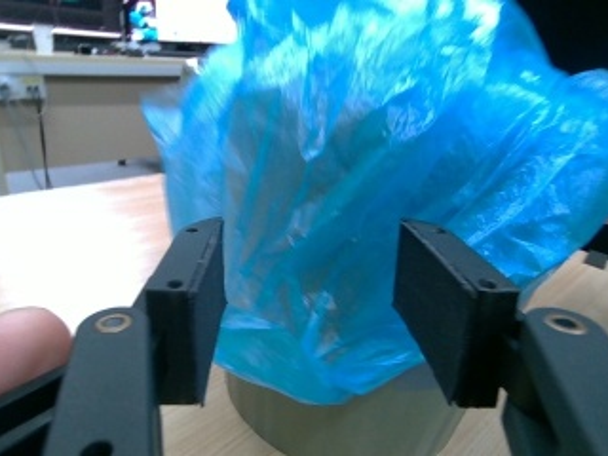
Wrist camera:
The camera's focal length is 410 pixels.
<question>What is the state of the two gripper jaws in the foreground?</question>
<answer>The gripper jaws are open, with a gap between them.</answer>
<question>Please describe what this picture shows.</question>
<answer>Two dark gripper jaws are positioned in front of a rounded container covered with a crumpled, translucent blue plastic bag on a light wooden surface, with part of a fingertip at the left edge and a desk in the background.</answer>
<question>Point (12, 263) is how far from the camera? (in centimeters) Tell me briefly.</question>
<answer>The distance from the camera to point (12, 263) is 36.3cm.</answer>
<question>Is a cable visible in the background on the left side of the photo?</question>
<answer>Yes, a dark cable is visible.</answer>
